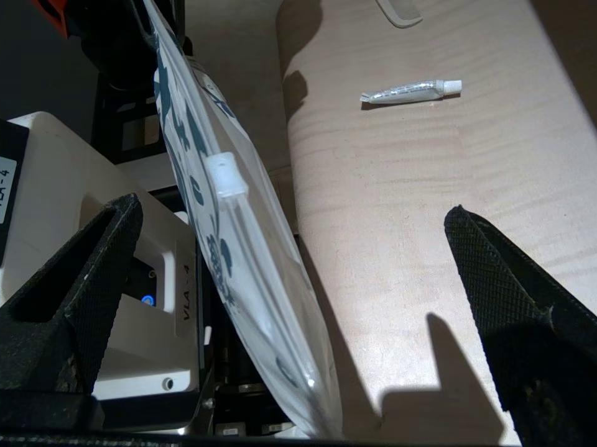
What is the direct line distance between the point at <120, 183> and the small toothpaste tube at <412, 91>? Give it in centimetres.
24.1 centimetres
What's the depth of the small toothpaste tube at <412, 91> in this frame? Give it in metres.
0.312 metres
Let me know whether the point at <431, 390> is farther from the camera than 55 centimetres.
No
